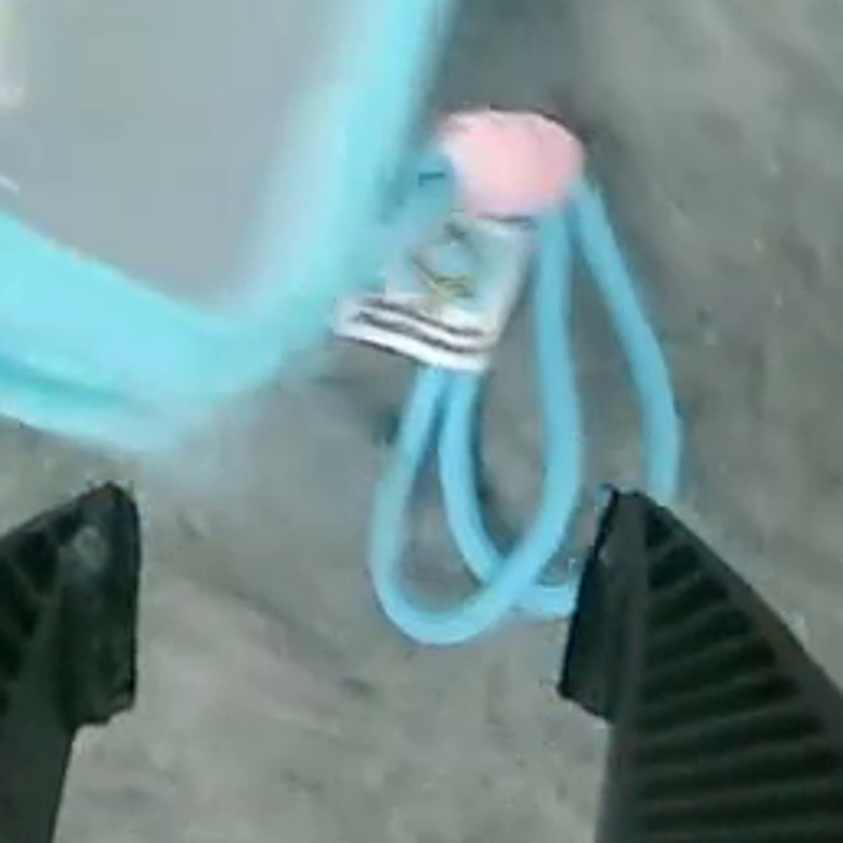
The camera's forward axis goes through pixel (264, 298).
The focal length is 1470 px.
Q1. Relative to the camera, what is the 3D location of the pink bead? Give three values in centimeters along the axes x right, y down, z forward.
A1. (4.5, -2.5, 26.3)

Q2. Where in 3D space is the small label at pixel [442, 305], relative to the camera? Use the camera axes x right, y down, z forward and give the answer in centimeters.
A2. (3.3, 0.1, 26.6)

